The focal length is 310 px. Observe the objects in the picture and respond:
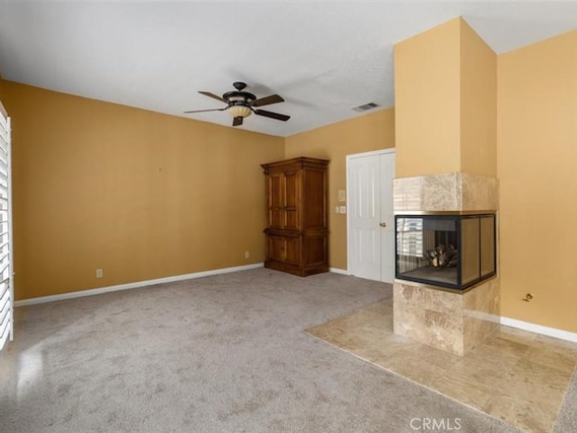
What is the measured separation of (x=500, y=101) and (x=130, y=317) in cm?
457

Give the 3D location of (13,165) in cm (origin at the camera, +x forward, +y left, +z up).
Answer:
(392, 341, 63)

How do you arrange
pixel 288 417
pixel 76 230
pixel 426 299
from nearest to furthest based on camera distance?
pixel 288 417, pixel 426 299, pixel 76 230

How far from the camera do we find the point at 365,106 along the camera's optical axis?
4.80 m

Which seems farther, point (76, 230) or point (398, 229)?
point (76, 230)

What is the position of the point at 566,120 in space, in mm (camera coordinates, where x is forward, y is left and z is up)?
(2670, -2506, 867)

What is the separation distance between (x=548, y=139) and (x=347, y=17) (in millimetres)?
2158

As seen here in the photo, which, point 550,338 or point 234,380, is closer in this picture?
point 234,380

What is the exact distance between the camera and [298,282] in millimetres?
4969

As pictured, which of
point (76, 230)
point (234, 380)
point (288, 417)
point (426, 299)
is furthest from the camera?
point (76, 230)

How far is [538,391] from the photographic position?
1946mm

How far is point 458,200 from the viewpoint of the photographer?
8.01ft

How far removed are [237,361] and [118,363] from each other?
950mm

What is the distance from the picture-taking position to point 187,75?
12.1 ft

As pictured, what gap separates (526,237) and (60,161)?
565 cm

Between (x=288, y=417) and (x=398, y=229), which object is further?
(x=398, y=229)

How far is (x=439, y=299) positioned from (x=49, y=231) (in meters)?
4.76

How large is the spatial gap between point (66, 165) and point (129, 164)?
78 cm

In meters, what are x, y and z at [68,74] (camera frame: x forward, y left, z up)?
(3.68, 2.58, 1.67)

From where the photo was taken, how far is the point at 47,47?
3085mm

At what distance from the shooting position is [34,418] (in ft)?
6.08

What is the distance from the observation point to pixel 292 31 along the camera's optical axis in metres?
2.76

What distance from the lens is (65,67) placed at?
350cm
